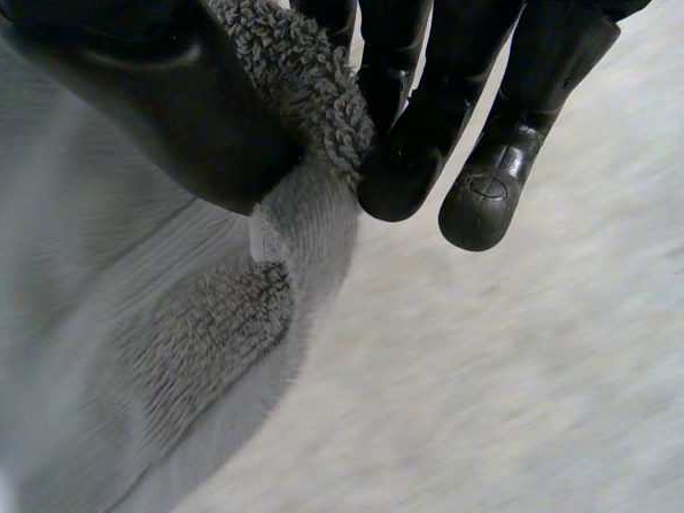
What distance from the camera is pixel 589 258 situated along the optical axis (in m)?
0.567

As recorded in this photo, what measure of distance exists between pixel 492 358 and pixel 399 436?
0.146 metres

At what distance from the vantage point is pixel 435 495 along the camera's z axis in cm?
52.4

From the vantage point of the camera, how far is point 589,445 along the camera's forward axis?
0.541 m

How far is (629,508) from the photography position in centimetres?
53.7

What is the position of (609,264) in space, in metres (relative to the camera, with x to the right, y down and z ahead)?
(0.333, 0.010, 0.567)

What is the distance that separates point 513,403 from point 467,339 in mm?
92

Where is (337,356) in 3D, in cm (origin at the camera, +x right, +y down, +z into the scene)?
(-0.5, 12.1, 55.0)

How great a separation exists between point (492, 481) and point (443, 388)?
0.119 m

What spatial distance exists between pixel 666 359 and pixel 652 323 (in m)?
0.046

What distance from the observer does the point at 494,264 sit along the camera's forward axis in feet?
1.861

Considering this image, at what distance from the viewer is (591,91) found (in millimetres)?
588

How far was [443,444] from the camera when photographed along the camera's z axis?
0.535 metres

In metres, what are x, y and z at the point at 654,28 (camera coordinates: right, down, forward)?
(0.413, -0.302, 0.599)

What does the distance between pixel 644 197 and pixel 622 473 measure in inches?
13.23

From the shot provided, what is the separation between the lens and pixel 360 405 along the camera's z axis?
540 millimetres

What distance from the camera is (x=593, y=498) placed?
1.749ft

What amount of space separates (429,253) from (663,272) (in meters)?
0.291
